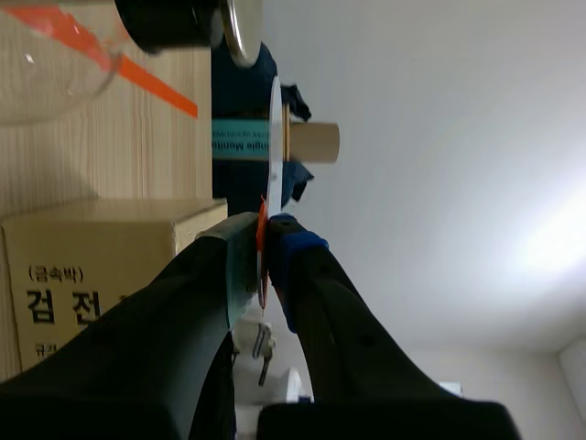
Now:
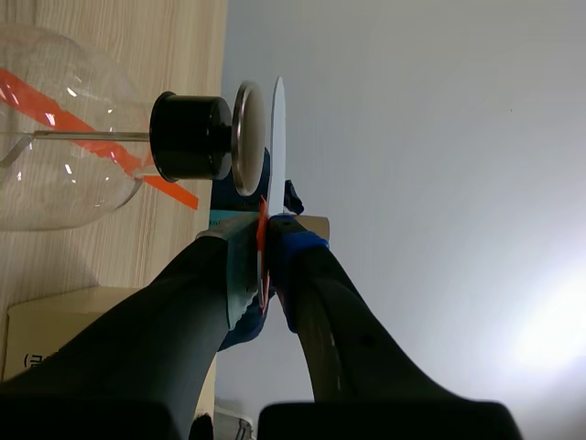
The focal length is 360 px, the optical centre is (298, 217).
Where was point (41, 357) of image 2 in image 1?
[45, 267]
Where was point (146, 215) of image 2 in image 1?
[141, 123]
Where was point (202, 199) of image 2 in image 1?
[202, 106]
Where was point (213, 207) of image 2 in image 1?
[215, 115]
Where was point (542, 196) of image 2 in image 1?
[568, 95]
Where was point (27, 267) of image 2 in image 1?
[14, 176]
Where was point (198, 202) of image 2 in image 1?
[197, 109]
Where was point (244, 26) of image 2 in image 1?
out of view
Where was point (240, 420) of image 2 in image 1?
[259, 324]
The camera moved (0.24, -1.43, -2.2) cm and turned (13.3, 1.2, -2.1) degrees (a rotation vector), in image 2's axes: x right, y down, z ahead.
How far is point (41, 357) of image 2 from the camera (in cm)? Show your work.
In image 1: (45, 267)
Lens distortion: small
Without the rotation = (45, 267) rotated by (-13.3, -1.2, 2.1) degrees = (15, 348)
Parallax in x = 15 - 41 = -26 px
Pixels from centre = 15 - 298 = -283 px
Depth = (focal length * move right - pixels from centre * move ahead) / parallax = (360 * 0.24 - (-283) * (-2.2)) / (-26) = (86.4 - 622.6) / (-26) = -536.2 / (-26) = 20.6 cm
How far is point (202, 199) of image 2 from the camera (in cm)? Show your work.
In image 1: (202, 106)
Lens distortion: small
Without the rotation = (202, 106) rotated by (-13.3, -1.2, 2.1) degrees = (201, 189)
Parallax in y = 189 - 199 = -10 px
Pixels from centre = 189 - 217 = -28 px
Depth = (focal length * move down - pixels from centre * move ahead) / parallax = (360 * (-1.43) - (-28) * (-2.2)) / (-10) = (-514.8 - 61.6) / (-10) = -576.4 / (-10) = 57.6 cm
